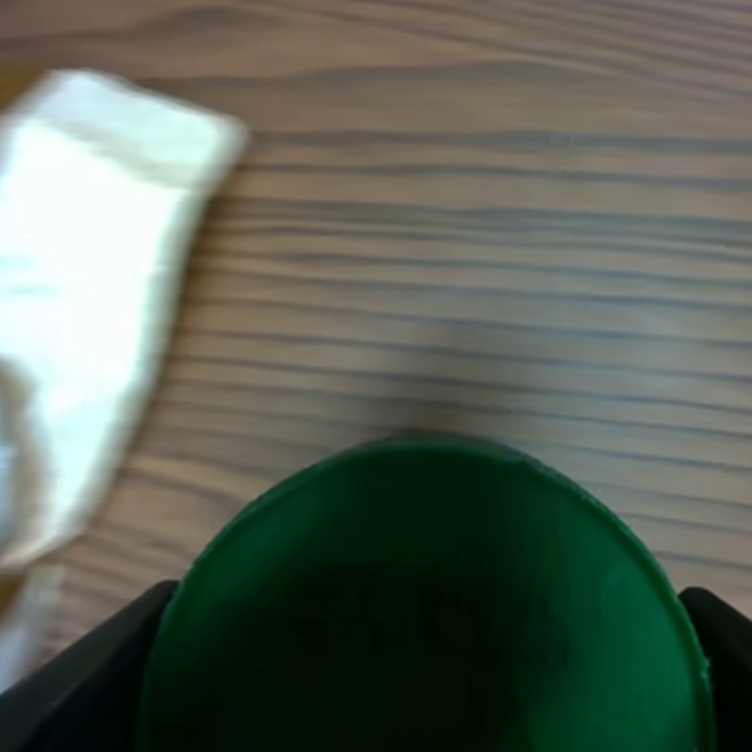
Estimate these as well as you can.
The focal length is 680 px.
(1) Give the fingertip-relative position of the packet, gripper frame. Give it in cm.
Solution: left by 9.7 centimetres, then up by 4.7 centimetres, then forward by 7.6 centimetres
